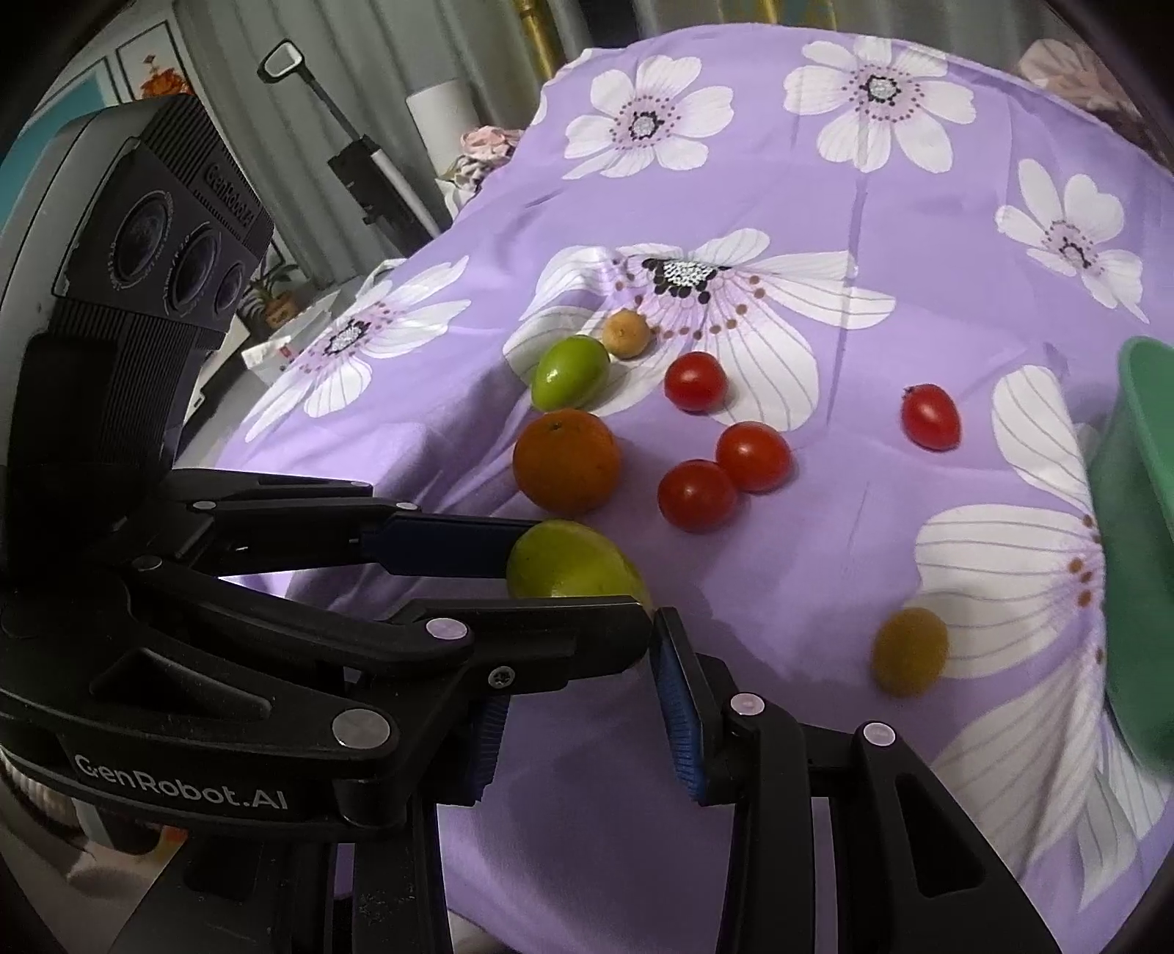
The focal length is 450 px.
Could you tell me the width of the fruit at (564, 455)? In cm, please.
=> Width-wise, the fruit at (564, 455) comes in at 4.1 centimetres.
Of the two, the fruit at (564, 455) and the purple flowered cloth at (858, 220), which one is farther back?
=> In this photo, of the fruit at (564, 455) and the purple flowered cloth at (858, 220), the more distant one is the purple flowered cloth.
